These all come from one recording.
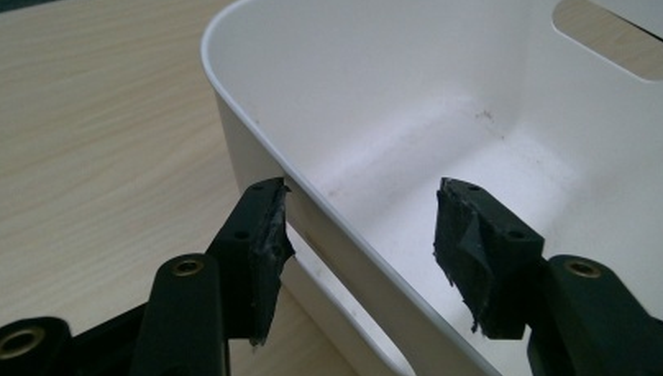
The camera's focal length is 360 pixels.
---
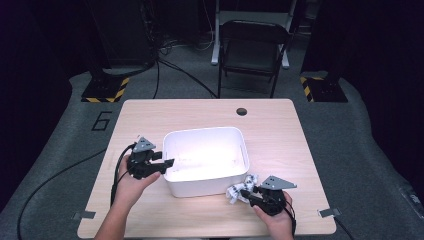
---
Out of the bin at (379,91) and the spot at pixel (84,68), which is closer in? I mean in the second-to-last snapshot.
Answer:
The bin at (379,91)
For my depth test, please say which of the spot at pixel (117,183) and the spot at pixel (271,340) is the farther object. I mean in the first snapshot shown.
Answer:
The spot at pixel (117,183)
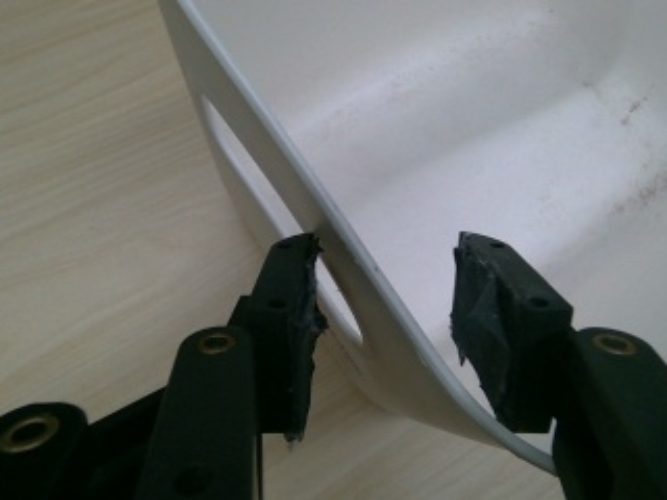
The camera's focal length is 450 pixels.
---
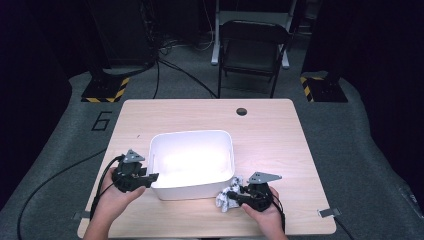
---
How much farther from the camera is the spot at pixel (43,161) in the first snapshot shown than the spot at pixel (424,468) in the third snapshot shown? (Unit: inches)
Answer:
2.4 inches
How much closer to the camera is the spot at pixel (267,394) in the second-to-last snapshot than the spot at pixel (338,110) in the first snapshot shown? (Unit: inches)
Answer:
7.1 inches
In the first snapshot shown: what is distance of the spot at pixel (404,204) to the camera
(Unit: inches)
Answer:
10.3 inches
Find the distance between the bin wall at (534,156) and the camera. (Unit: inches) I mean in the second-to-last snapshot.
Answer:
9.8 inches
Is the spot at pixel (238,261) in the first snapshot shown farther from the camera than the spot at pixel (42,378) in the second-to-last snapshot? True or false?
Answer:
False
